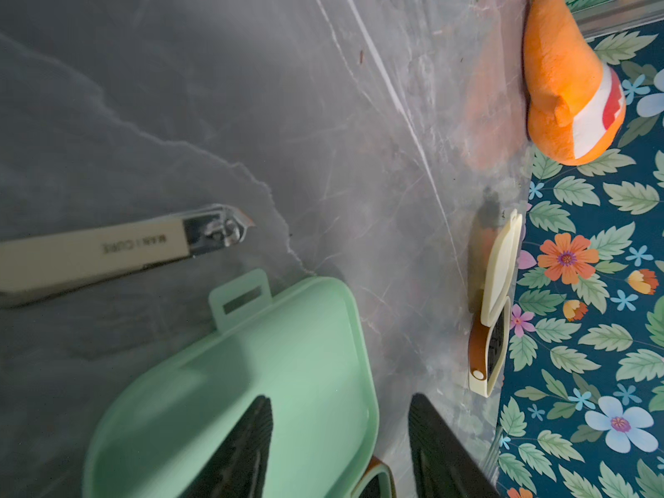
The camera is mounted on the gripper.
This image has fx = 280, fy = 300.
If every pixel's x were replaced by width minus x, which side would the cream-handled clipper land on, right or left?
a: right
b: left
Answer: a
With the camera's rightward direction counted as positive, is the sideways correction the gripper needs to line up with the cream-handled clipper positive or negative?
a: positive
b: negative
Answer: b
